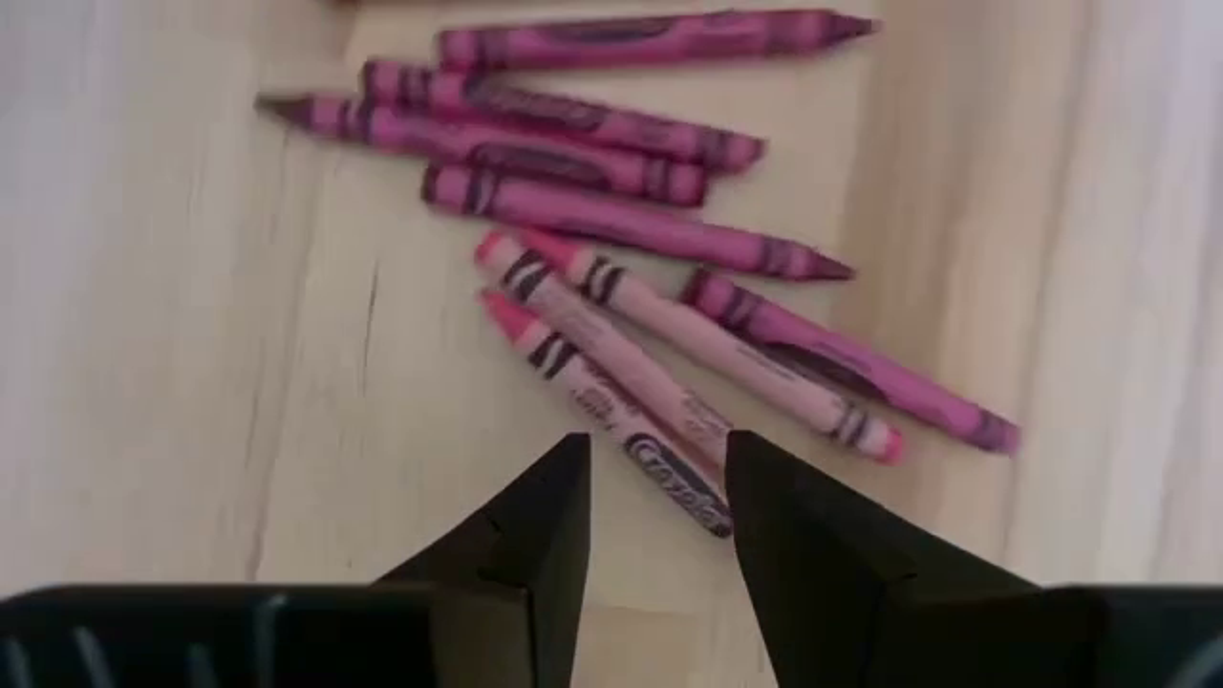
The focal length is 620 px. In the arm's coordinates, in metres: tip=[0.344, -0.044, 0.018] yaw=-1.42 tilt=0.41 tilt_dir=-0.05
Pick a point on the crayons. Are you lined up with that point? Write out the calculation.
Crayons: at (650, 304)
Going straight down, the gripper lands at: (650, 440)
Error right in the image ≈ 0.000 m
Error up in the image ≈ 0.028 m
Image right, in the arm's axes = (cos(yaw), sin(yaw)) = (cos(-1.42), sin(-1.42)) = (0.150, -0.989)
Image up, in the arm's axes = (-sin(yaw), cos(yaw)) = (0.989, 0.150)
Move = error right * image right + error up * image up = 0.000 * (0.150, -0.989) + 0.028 * (0.989, 0.150) = (0.028, 0.004) m
Goal = tip + move = (0.344, -0.044) + (0.028, 0.004) = (0.372, -0.040) m
Length of the move = sqrt(0.028^2 + 0.004^2) = 0.028 m
Lined up (within 0.02 m)? 0.028 >= 0.02, so no
